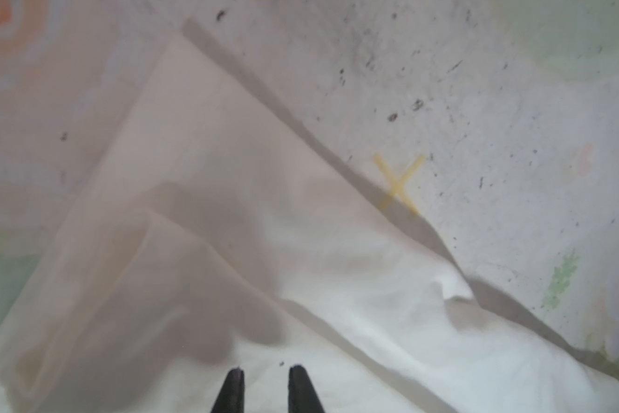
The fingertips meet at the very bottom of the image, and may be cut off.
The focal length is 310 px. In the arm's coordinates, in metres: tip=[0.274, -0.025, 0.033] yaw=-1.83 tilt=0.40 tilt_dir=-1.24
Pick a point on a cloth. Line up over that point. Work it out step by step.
Cloth: at (234, 201)
Going straight down, the gripper lands at: (248, 349)
Gap right in the picture ≈ -0.003 m
Gap up in the picture ≈ 0.050 m
Picture right, in the arm's axes = (cos(yaw), sin(yaw)) = (cos(-1.83), sin(-1.83)) = (-0.256, -0.967)
Picture up, in the arm's axes = (-sin(yaw), cos(yaw)) = (0.967, -0.256)
Move = gap right × picture right + gap up × picture up = -0.003 × (-0.256, -0.967) + 0.050 × (0.967, -0.256) = (0.049, -0.010) m
Goal = tip + move = (0.274, -0.025) + (0.049, -0.010) = (0.323, -0.035) m
Length of the move = √(0.049² + (-0.010)²) = 0.050 m
Lined up to begin with (within 0.02 m)? 0.050 ≥ 0.02, so no
